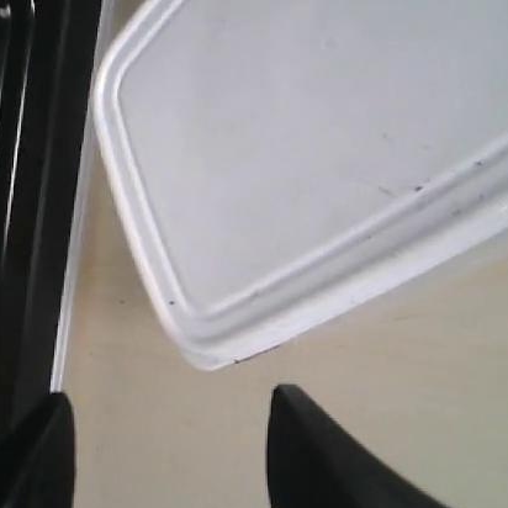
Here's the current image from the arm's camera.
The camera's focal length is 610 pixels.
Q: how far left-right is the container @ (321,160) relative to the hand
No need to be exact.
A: Probably 0.04 m to the right.
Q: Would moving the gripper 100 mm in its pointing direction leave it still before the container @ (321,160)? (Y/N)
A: N.
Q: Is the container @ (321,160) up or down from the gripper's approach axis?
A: Go up.
